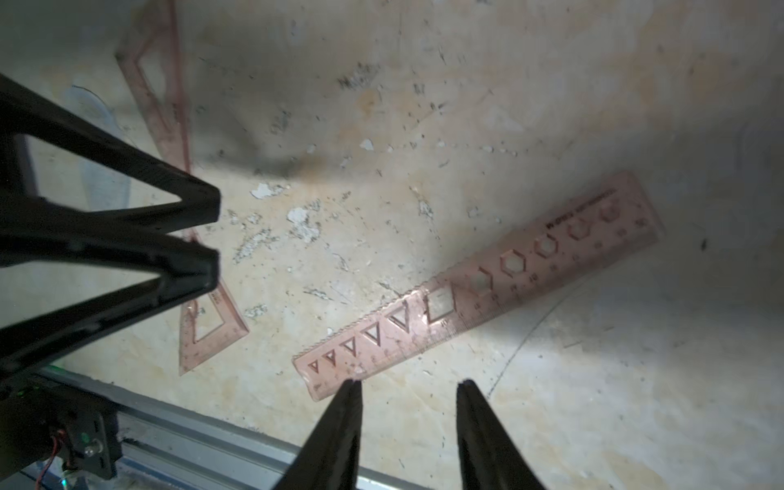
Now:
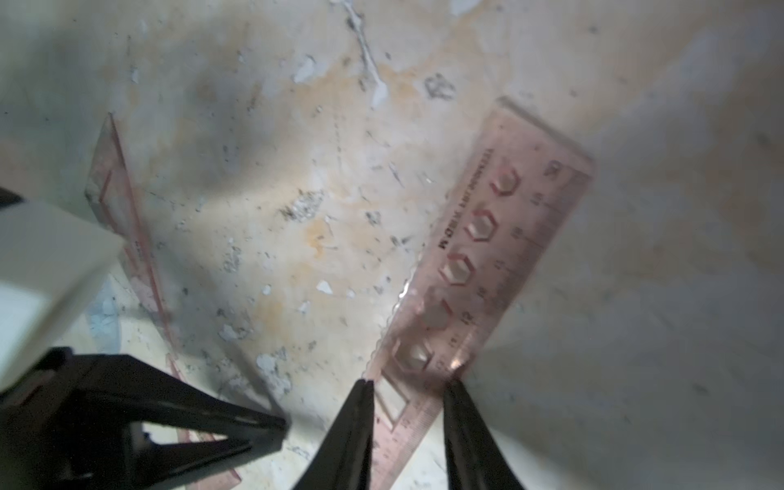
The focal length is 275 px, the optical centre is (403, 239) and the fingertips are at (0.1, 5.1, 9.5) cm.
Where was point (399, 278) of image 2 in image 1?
[432, 136]
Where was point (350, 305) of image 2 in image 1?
[388, 159]
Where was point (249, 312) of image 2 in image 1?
[289, 170]
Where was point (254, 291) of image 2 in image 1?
[297, 151]
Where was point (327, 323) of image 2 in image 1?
[364, 176]
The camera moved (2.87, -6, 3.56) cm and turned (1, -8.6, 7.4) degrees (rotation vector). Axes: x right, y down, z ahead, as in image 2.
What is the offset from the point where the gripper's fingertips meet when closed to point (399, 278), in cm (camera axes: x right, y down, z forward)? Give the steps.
In image 1: (432, 136)
Lens distortion: small, but non-square pixels can throw off triangulation
Depth by eye ≈ 9.6 cm
Right of the camera = (x − centre x) × depth ÷ focal length = (399 − 403) × 9.6 ÷ 275 = -0.1 cm
Down from the camera = (y − centre y) × depth ÷ focal length = (278 − 239) × 9.6 ÷ 275 = 1.4 cm
Offset = (right, down, depth) − fingertips = (-0.1, 1.4, 9.6) − (0.1, 5.1, 9.5) = (-0.2, -3.7, 0.1) cm
Between the fingers? no
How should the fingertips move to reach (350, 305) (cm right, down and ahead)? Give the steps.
In image 1: (388, 159)
Lens distortion: small, but non-square pixels can throw off triangulation
Depth by eye ≈ 10.6 cm
Right of the camera ≈ -2.0 cm
Down from the camera ≈ 2.4 cm
Offset = (right, down, depth) − fingertips = (-2.0, 2.4, 10.6) − (0.1, 5.1, 9.5) = (-2.1, -2.7, 1.1) cm
Between the fingers? no
